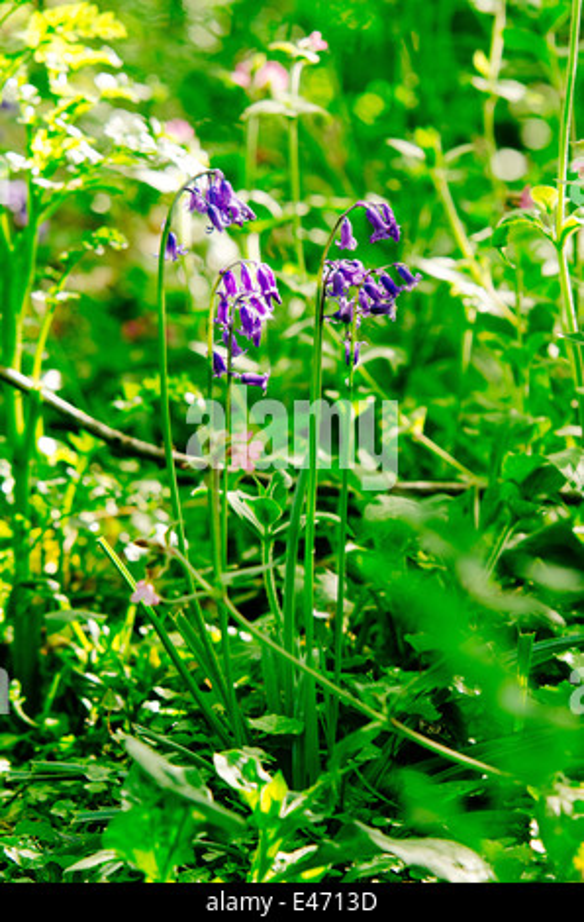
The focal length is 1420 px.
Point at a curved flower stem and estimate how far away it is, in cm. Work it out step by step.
Location: (312, 511)
Endpoints: (308, 781), (347, 208)
Apparent size = sqrt((347 - 308)^2 + (781 - 208)^2) = 574 px
Real size ≈ 29.9 cm
Distance from the camera = focal length * real size / apparent size = 1420 * 29.9 / 574 = 74.0 cm
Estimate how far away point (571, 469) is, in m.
0.773
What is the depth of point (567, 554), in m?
0.833
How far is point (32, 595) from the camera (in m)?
0.876
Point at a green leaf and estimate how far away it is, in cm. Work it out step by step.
Location: (516, 224)
Endpoints: (492, 236), (539, 218)
Apparent size = sqrt((539 - 492)^2 + (236 - 218)^2) = 50 px
Real size ≈ 2.7 cm
Distance from the camera = focal length * real size / apparent size = 1420 * 2.7 / 50 = 76.7 cm
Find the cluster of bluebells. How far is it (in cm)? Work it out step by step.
Location: (363, 281)
Endpoints: (347, 363), (381, 203)
Apparent size = sqrt((381 - 347)^2 + (363 - 203)^2) = 164 px
Real size ≈ 8.3 cm
Distance from the camera = focal length * real size / apparent size = 1420 * 8.3 / 164 = 71.9 cm
